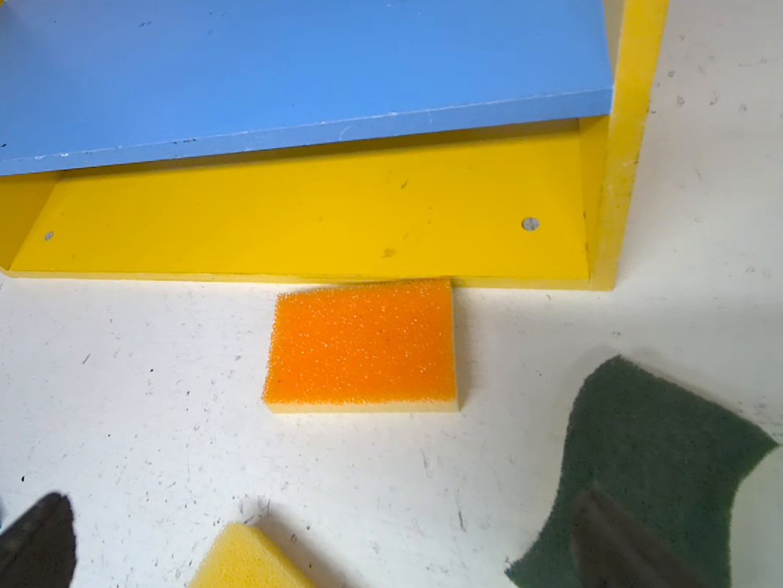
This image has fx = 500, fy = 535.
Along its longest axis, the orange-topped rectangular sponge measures 11 cm.
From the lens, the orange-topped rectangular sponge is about 30 cm away.
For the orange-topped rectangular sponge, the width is 7 cm.
